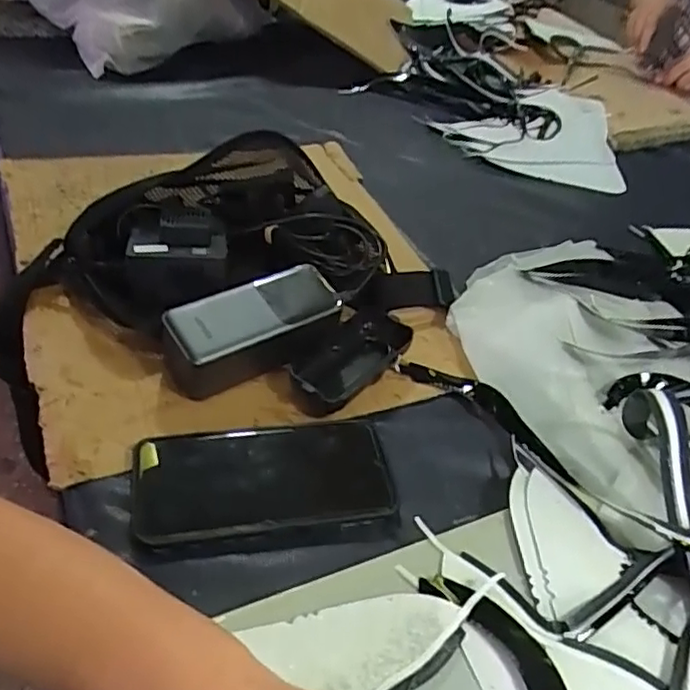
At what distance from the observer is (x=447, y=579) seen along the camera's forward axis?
1.179ft

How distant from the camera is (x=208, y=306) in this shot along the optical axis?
1.511 ft

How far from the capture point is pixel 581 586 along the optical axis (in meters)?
0.360

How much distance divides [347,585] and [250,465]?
109 mm

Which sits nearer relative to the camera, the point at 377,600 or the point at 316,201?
the point at 377,600

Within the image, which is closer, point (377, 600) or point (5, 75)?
point (377, 600)

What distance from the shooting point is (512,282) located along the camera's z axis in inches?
23.75

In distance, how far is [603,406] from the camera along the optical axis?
19.83 inches

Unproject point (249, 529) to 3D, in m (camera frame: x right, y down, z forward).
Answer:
(-0.058, 0.112, 0.382)

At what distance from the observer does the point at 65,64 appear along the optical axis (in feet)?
3.083

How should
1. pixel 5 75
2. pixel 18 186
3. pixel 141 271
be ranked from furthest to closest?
pixel 5 75
pixel 18 186
pixel 141 271

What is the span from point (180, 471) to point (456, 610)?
19.2cm

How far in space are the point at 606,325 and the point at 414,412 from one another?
0.652 feet

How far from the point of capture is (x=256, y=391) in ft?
1.565

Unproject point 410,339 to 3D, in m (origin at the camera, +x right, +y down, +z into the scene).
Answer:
(0.054, -0.005, 0.516)

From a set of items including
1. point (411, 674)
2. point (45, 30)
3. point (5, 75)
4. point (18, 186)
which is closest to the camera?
point (411, 674)

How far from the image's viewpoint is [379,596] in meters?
0.344

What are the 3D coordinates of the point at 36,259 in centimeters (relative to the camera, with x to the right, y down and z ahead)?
(-27.1, -7.5, 55.2)

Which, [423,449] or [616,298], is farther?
[616,298]

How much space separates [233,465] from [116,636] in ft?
0.501

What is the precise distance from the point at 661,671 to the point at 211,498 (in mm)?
271

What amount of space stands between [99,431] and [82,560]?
0.138 meters

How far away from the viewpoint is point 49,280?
53.7cm
